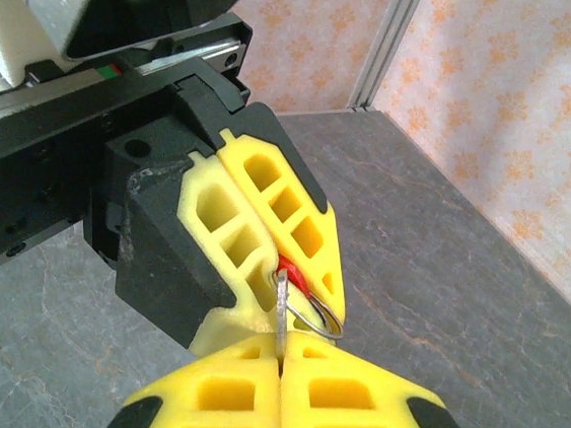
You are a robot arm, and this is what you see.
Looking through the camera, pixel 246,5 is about 62.8 centimetres away.
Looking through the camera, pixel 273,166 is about 11.7 centimetres away.
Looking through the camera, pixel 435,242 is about 59.9 centimetres away.
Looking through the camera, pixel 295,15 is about 68.0 centimetres away.
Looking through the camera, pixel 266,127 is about 11.8 centimetres away.
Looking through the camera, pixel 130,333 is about 39.3 centimetres away.
